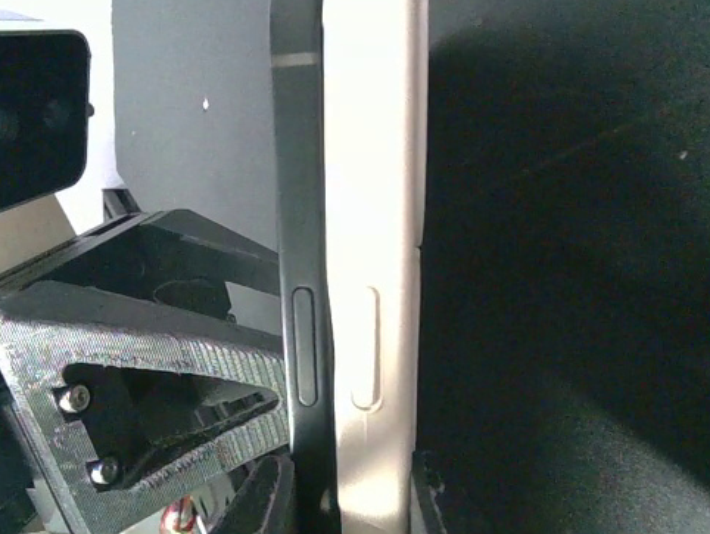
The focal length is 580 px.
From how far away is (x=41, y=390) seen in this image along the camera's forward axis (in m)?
0.128

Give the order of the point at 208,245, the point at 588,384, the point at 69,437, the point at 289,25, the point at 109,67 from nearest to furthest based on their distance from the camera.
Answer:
the point at 289,25, the point at 588,384, the point at 69,437, the point at 208,245, the point at 109,67

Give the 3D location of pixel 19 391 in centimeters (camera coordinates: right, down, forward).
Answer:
(-7.7, 2.8, 12.7)

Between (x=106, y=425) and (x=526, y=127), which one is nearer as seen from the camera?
(x=526, y=127)

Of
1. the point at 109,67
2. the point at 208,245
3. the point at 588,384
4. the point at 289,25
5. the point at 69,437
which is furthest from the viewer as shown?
the point at 109,67

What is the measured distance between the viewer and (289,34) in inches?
3.05

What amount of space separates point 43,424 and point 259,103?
0.474ft

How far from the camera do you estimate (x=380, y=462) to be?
0.083 metres

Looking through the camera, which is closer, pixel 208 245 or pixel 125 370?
pixel 125 370

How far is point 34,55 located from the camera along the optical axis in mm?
135

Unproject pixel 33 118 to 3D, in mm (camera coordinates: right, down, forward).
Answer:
(-79, -37, 140)

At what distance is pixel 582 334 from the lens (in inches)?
4.32

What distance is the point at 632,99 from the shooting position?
0.318ft

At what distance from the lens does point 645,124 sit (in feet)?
0.313

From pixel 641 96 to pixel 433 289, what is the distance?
67 millimetres

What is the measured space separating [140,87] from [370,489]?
38.4cm

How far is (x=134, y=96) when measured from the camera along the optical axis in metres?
0.422

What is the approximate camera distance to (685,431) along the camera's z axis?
94 mm

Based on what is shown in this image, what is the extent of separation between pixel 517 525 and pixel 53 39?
15.9 centimetres

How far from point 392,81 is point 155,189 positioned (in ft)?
1.153

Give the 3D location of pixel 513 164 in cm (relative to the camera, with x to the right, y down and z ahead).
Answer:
(3.2, -2.1, 12.0)

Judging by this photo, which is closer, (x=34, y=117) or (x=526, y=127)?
(x=526, y=127)
